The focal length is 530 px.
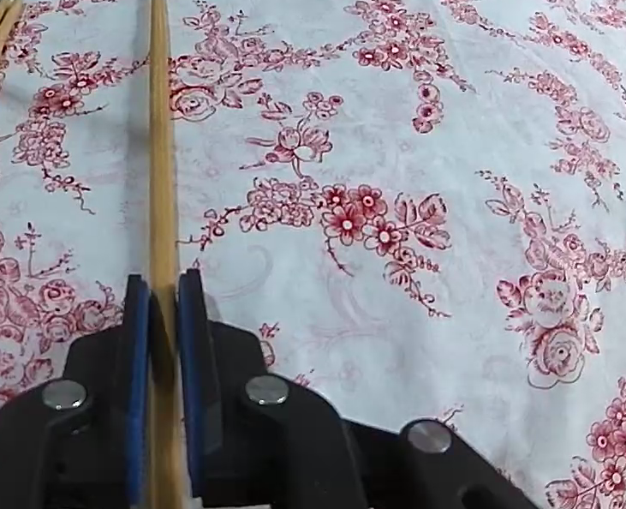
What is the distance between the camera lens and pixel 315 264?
0.472ft

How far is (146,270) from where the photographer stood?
0.134 metres

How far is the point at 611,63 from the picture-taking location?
22.6 cm

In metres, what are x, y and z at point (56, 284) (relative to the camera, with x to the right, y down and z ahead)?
(-0.066, 0.010, 0.127)

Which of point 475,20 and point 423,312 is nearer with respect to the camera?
point 423,312

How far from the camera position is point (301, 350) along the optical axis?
0.429 ft

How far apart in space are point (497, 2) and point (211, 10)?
147 millimetres

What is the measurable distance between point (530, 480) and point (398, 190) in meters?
0.094

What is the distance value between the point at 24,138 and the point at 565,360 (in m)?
0.181

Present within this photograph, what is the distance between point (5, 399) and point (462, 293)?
0.123 meters

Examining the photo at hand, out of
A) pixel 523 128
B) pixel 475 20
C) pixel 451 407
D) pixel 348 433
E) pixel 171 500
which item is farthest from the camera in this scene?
pixel 475 20

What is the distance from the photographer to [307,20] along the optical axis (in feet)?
0.662

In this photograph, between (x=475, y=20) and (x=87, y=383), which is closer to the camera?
(x=87, y=383)

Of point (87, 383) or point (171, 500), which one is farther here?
point (171, 500)

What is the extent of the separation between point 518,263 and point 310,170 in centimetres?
7.2

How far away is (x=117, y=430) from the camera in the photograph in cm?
7.2

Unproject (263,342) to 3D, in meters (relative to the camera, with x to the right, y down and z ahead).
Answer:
(-0.012, 0.022, 0.130)

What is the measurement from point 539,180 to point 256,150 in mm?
100

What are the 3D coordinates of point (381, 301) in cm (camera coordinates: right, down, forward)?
(1.9, 1.3, 14.1)

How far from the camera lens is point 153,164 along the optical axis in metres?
0.150

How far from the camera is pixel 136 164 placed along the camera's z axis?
0.152m

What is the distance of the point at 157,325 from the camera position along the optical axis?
0.399 feet

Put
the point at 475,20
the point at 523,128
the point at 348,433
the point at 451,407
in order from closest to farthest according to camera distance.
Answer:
1. the point at 348,433
2. the point at 451,407
3. the point at 523,128
4. the point at 475,20
